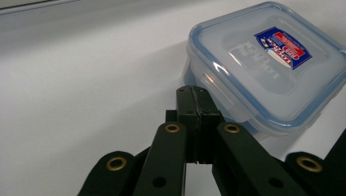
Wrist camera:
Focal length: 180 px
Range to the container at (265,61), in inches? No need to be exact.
5 in
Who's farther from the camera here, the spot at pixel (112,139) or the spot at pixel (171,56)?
the spot at pixel (171,56)
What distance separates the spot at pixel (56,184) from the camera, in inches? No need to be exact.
4 in
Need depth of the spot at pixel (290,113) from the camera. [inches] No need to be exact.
4 in
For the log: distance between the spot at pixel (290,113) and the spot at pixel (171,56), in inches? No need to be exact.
5 in
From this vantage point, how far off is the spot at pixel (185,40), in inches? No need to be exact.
8 in
